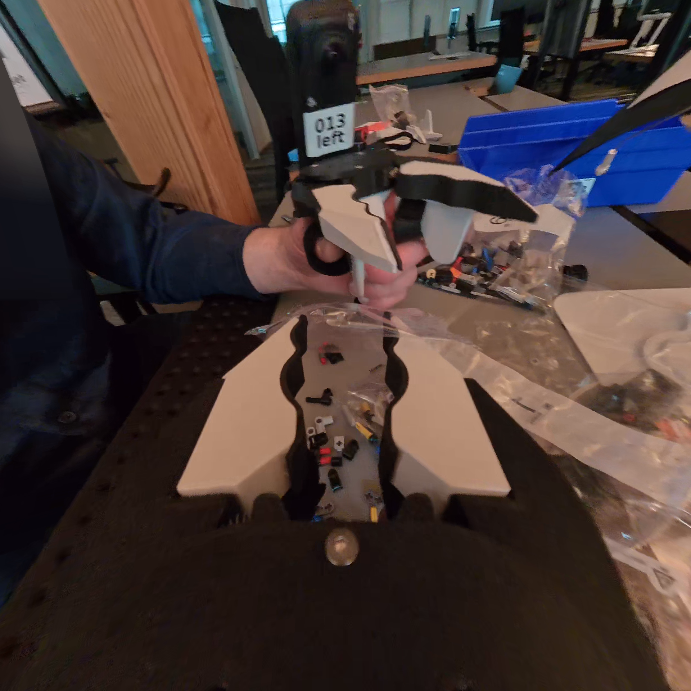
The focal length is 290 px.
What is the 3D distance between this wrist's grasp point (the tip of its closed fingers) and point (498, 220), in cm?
32.2

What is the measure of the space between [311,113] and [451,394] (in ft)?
0.704

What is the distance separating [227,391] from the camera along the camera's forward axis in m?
0.087

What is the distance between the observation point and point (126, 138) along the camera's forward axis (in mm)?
566

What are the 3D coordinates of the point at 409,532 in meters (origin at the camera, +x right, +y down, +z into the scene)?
(0.011, 0.033, 0.051)

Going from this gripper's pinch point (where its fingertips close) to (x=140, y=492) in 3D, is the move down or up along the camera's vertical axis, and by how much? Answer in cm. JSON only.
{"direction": "down", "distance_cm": 4.6}

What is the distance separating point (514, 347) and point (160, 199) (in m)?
0.748

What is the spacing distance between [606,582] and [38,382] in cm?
40.2

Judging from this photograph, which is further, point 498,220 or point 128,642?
point 498,220

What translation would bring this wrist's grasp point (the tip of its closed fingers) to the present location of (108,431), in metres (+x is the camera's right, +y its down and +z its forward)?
(-0.244, 0.103, 0.146)

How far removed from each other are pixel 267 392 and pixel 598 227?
549 mm

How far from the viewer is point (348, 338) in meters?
0.329

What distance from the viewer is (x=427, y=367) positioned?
0.320ft

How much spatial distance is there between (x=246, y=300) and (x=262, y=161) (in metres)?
4.191

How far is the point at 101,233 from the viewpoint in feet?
1.094

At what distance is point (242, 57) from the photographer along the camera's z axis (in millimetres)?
1012

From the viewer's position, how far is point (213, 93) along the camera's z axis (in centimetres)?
60.7

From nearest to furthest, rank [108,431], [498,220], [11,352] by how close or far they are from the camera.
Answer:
[11,352], [108,431], [498,220]

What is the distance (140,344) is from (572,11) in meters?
1.830

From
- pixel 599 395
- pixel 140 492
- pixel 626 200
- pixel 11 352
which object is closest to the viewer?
pixel 140 492

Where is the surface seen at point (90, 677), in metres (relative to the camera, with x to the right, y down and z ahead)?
(-0.032, 0.042, 0.037)

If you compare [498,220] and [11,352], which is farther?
[498,220]

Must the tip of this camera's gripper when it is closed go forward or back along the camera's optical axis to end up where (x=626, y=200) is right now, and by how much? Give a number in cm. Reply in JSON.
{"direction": "forward", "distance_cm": 29.6}

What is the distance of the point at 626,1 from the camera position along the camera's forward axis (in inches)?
156.61

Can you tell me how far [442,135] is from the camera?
0.702 meters

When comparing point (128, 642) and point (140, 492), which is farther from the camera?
point (140, 492)

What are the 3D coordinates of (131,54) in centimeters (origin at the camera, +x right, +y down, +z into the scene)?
(-35.3, -48.0, 47.8)
